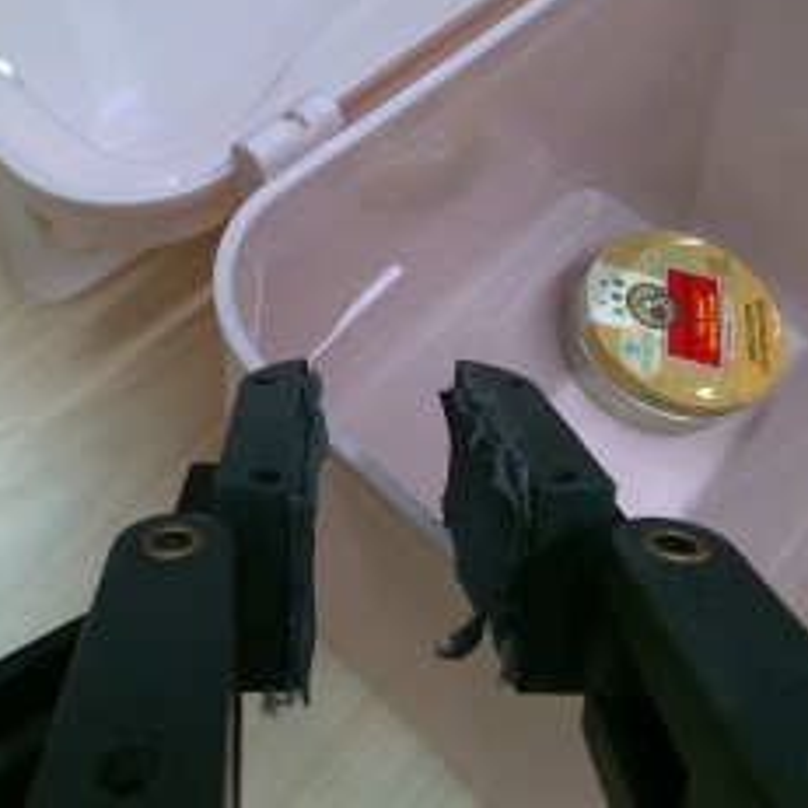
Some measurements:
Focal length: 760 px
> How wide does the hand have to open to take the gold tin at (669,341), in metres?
About 0.068m.
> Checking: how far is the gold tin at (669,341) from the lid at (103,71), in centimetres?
About 18.9cm.
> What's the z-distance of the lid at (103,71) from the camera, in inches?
About 7.1in.
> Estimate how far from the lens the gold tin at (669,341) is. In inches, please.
About 9.7in.
